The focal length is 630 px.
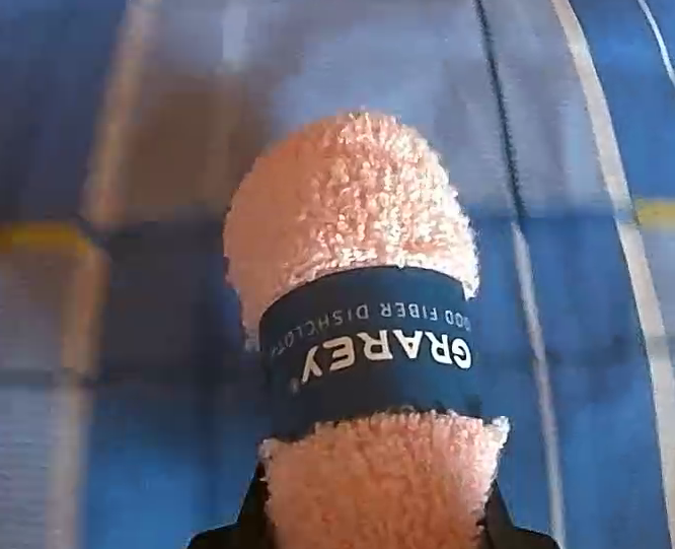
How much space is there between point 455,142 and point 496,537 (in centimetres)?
14.2

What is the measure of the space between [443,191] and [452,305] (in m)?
0.03

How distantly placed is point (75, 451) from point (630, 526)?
0.15 m

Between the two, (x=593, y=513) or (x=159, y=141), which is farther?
(x=159, y=141)

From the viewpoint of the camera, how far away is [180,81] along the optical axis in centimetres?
21.7

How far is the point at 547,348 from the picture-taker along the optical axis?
6.71 inches

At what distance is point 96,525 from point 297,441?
0.09 metres

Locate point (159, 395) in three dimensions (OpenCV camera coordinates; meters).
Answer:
(-0.049, 0.033, 0.166)

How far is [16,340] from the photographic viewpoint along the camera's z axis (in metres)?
0.17

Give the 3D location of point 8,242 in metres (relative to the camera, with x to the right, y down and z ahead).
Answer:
(-0.110, -0.012, 0.188)

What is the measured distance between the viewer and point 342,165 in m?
0.12

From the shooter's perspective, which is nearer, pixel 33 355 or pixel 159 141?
pixel 33 355

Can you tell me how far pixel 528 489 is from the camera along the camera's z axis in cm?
15.3

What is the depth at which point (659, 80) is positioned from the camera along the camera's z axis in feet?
0.71

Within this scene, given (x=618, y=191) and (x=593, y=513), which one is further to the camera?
(x=618, y=191)

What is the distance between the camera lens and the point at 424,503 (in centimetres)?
9.2

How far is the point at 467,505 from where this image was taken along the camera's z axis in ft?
0.31
